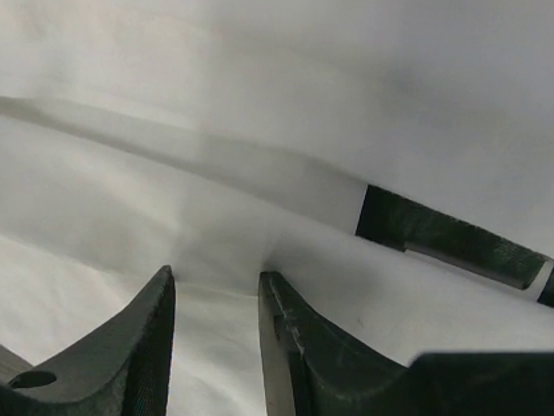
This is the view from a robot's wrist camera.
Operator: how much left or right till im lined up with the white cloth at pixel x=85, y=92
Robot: Left by 0.038 m
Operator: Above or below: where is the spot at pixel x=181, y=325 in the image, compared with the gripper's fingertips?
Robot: Below
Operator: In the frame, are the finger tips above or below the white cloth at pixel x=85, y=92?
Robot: Below
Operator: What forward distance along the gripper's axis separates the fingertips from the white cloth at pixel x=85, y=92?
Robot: 0.041 m
